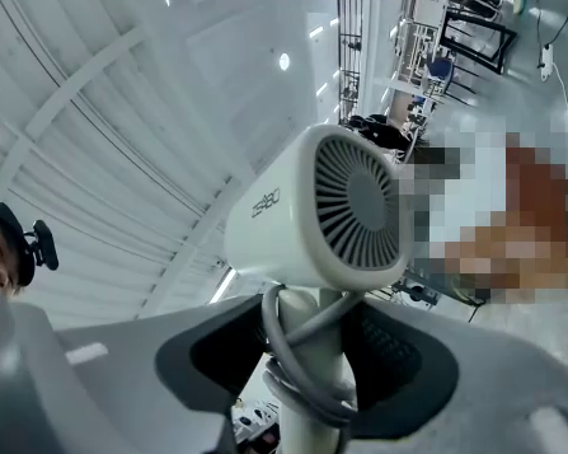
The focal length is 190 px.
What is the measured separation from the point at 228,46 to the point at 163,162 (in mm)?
4801

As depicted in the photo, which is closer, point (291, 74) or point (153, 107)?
point (153, 107)

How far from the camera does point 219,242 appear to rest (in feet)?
9.71

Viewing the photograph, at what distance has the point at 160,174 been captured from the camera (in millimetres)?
1684

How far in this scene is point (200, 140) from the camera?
1.84 m

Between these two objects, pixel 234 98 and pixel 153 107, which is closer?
pixel 153 107

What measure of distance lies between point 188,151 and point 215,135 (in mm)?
350

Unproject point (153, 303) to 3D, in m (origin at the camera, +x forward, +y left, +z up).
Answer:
(2.125, 1.618, -0.965)

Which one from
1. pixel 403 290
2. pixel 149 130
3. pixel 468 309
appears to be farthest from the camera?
pixel 403 290

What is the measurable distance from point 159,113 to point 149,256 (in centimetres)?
148.3

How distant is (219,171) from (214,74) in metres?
4.02

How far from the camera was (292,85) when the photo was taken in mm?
6324

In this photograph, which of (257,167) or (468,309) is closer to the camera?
(468,309)

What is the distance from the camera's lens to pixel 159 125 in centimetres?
142.2

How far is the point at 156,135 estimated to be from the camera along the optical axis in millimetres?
1455

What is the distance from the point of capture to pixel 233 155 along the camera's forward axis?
2026 millimetres

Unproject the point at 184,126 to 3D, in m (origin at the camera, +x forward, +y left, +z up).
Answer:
(1.610, 0.983, 0.935)

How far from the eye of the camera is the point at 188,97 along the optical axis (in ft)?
4.21

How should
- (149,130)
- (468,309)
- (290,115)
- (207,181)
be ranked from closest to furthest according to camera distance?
(468,309)
(149,130)
(207,181)
(290,115)

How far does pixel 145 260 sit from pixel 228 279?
1.35 meters

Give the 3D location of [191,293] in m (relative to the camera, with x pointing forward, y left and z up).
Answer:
(2.872, 1.456, -1.049)

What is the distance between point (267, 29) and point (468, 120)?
6222 mm

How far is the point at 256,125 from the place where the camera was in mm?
6402
